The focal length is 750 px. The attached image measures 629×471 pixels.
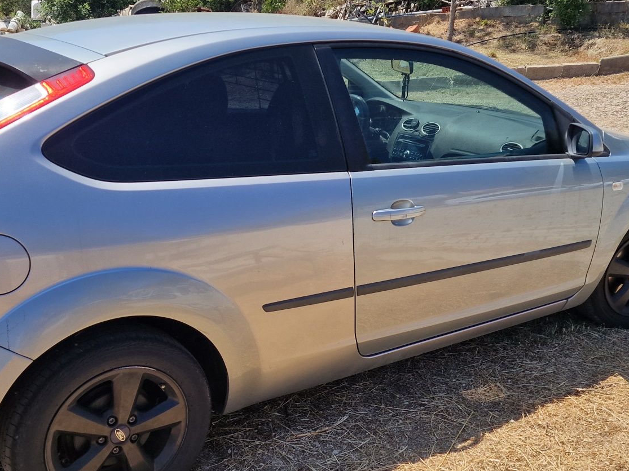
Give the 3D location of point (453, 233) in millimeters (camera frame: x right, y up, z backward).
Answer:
(570, 8, -3066)

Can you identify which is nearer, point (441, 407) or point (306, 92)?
point (306, 92)

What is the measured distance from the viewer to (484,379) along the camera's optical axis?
3.59 metres

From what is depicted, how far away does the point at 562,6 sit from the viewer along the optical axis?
15.7m

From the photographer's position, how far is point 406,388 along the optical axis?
3.51 metres

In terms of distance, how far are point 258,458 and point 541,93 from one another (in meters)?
2.08

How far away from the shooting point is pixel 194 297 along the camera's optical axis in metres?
2.50

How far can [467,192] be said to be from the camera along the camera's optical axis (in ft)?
10.1

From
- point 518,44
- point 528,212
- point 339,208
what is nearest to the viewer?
point 339,208

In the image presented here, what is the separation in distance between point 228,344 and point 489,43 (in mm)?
14447

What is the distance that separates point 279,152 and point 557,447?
5.50 feet

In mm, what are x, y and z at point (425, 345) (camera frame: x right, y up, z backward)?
(487, -483, -3278)

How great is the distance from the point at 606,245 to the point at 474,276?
904 mm

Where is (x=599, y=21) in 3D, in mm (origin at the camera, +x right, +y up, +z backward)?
(6169, 4637, -16057)

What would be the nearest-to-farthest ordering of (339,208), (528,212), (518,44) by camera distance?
(339,208) < (528,212) < (518,44)

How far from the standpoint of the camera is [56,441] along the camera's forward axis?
2.47m

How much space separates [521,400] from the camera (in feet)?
11.3

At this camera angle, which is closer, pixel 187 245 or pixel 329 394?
pixel 187 245

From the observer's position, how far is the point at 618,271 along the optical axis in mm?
3910

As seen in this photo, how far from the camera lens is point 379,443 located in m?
3.10

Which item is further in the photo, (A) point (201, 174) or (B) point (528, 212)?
(B) point (528, 212)

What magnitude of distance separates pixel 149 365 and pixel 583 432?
1877 mm

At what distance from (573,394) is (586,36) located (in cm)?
1389
